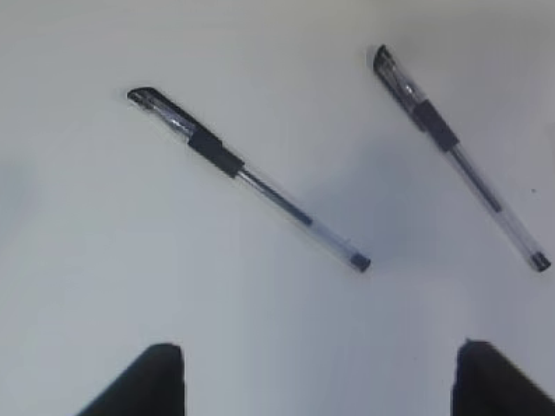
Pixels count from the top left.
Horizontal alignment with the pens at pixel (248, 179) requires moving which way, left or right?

left

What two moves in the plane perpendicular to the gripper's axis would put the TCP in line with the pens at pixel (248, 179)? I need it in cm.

3.4 cm to the left, 3.9 cm down

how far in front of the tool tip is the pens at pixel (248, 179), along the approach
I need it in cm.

23.5 cm

